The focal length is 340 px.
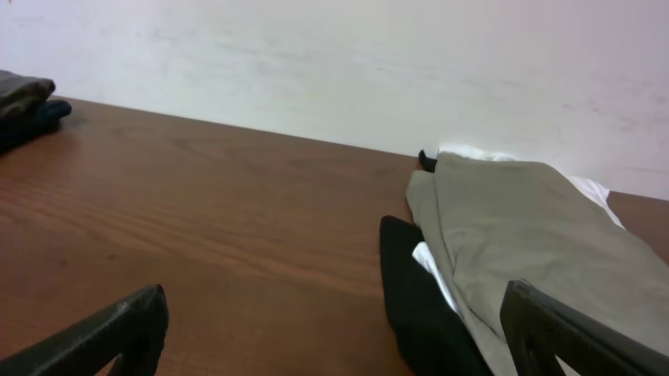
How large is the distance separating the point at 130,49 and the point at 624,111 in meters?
0.810

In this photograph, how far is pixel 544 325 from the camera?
7.6 centimetres

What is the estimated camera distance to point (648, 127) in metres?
0.512

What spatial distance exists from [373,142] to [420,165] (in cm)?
9.1

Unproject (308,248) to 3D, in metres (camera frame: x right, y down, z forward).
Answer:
(-0.024, 0.067, 0.369)

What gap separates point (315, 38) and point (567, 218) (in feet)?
1.405

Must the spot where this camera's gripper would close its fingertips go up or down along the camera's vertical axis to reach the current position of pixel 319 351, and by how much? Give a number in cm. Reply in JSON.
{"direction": "down", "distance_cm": 9.5}

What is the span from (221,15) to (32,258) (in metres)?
0.420

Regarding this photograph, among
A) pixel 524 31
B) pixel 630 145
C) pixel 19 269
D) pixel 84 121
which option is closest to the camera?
pixel 19 269

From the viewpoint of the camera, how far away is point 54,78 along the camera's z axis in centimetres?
64.9

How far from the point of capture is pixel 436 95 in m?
0.540

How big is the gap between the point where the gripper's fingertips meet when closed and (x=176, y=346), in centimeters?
21.8

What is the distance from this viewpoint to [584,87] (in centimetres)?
49.8

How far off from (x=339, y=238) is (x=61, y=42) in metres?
0.632

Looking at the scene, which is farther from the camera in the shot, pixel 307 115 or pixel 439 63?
pixel 307 115

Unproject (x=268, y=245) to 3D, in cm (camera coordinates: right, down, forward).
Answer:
(-6.8, 6.4, 36.5)

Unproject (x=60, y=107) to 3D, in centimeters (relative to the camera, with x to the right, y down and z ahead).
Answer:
(-42.7, -12.5, 52.9)

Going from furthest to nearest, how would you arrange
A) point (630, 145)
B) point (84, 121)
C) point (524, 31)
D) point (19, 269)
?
point (84, 121), point (630, 145), point (524, 31), point (19, 269)

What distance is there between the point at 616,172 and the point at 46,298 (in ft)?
2.511

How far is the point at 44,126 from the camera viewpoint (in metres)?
0.517

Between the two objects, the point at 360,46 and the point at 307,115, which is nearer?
the point at 360,46

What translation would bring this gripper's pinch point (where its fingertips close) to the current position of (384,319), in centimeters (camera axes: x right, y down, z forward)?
(4.7, 8.2, 20.4)

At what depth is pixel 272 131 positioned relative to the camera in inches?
24.60

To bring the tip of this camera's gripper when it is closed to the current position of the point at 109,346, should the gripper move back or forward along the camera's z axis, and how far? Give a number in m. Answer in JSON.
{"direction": "back", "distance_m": 0.022}

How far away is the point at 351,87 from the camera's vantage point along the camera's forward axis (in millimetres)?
558

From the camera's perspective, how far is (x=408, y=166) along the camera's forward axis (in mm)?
568

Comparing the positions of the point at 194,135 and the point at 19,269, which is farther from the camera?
the point at 194,135
